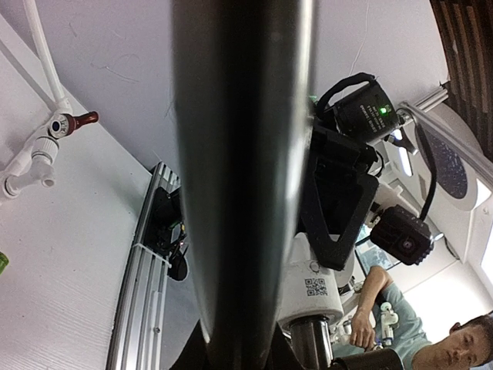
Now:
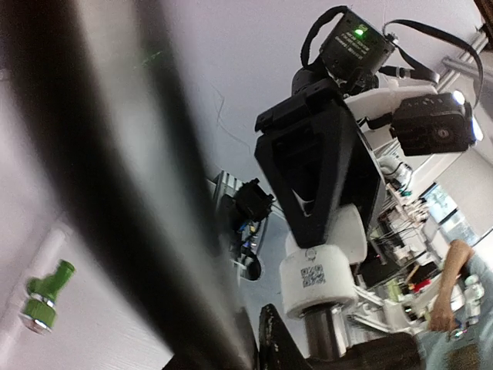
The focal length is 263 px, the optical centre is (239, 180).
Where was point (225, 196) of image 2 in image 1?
[160, 189]
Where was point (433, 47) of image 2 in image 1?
[395, 89]
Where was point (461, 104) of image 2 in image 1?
moved
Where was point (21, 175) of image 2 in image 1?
out of view
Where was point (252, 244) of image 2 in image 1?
[181, 244]
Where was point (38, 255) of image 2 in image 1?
out of view
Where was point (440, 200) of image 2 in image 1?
hidden
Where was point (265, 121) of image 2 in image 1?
moved
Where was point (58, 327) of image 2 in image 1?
out of view
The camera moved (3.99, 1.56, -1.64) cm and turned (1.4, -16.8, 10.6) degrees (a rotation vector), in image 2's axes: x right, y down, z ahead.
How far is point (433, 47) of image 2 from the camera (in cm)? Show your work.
In image 1: (395, 89)
Lens distortion: too large to triangulate
Estimated depth ~ 52.4 cm
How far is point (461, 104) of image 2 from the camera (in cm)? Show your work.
In image 1: it moved, so can't triangulate
Estimated depth ~ 10.7 cm
